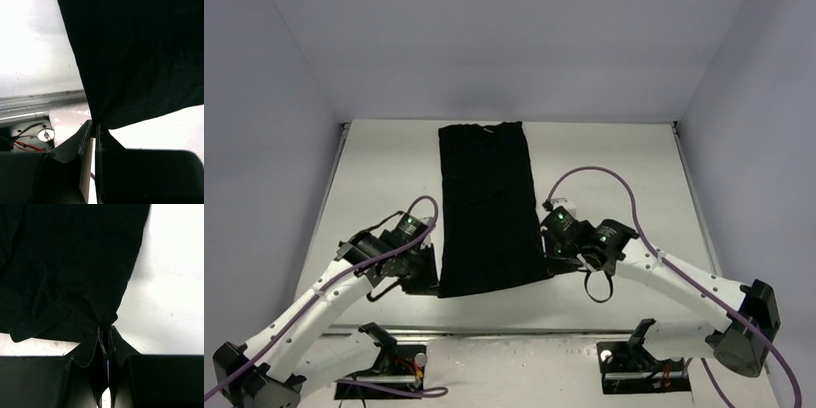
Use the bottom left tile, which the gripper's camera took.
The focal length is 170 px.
Between the t-shirt seen at x=55, y=267 and the surface at x=186, y=240, the greater distance from the camera belongs to the t-shirt seen at x=55, y=267.
The surface at x=37, y=315 has a depth from the camera of 26.8 centimetres.
Between the surface at x=62, y=344 and the surface at x=82, y=354, the one lying at greater depth is the surface at x=62, y=344.
The surface at x=62, y=344 and the surface at x=37, y=315 sit about 8.8 centimetres from each other.
The camera's distance to the surface at x=176, y=224 comes out to 21.2 centimetres.
The vector from the t-shirt seen at x=55, y=267 to the surface at x=82, y=354 has a length of 21.3 centimetres.
A straight line from the surface at x=176, y=224 to the surface at x=72, y=239 would be 14.3 centimetres long.
